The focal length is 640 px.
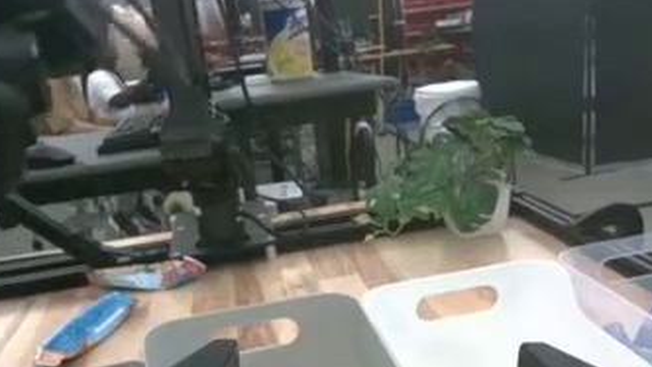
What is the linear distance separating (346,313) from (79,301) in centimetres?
39.7

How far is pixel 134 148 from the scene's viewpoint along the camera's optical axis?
4.134ft

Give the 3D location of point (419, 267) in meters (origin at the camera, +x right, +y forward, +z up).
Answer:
(0.099, 0.669, -0.090)

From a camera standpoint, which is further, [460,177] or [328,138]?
[328,138]

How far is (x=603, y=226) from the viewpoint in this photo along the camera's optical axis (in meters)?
0.672

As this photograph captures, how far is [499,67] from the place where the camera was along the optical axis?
3759 mm

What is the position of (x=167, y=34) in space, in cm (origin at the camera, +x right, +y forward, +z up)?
(-16.9, 69.5, 15.7)

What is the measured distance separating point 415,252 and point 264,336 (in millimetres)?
318

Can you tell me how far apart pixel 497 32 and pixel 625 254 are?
3414 mm

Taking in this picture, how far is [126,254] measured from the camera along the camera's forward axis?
759 millimetres

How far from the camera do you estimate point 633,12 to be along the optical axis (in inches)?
133.98

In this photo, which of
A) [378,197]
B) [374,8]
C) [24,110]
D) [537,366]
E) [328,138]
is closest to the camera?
[537,366]

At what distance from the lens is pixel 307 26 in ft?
5.420

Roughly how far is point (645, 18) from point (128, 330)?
3.472m

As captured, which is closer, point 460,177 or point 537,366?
point 537,366

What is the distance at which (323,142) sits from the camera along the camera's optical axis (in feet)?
5.092

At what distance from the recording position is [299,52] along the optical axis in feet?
5.438

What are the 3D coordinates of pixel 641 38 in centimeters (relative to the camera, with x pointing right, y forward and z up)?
(163.9, 341.0, 74.6)

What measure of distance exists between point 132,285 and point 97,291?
0.146 feet

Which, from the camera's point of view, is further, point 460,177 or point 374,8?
point 374,8

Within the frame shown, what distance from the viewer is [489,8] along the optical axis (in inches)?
146.33

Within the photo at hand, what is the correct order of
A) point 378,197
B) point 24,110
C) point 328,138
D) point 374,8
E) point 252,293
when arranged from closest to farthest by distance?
point 24,110
point 252,293
point 378,197
point 328,138
point 374,8

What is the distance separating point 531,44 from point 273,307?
3.552 m
